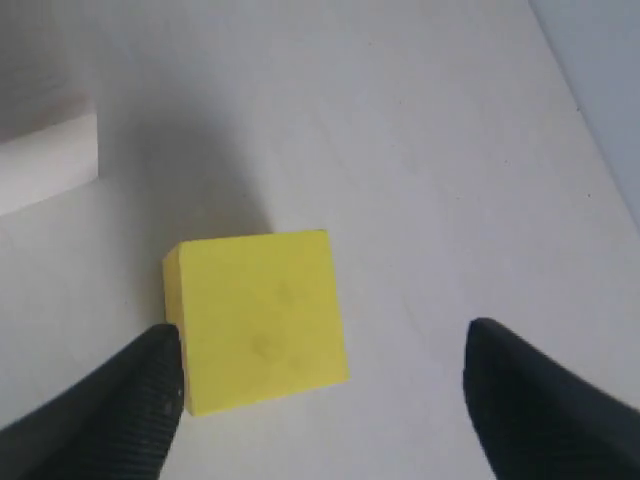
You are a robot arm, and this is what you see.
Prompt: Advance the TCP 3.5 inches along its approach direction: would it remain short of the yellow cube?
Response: no

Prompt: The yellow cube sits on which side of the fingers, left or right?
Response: left

